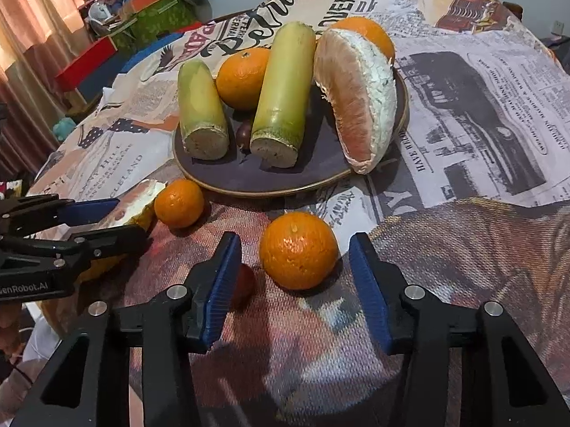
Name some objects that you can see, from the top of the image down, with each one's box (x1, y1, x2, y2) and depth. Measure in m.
1. orange fruit: [329, 16, 395, 65]; 0.182 m
2. green sugarcane piece: [250, 22, 316, 168]; 0.163 m
3. peeled pomelo segment: [314, 29, 397, 174]; 0.140 m
4. orange fruit: [216, 47, 270, 111]; 0.212 m
5. green sugarcane piece: [178, 61, 229, 160]; 0.185 m
6. dark plate: [173, 71, 409, 198]; 0.176 m
7. orange fruit: [154, 179, 204, 228]; 0.156 m
8. orange fruit: [259, 211, 339, 290]; 0.116 m

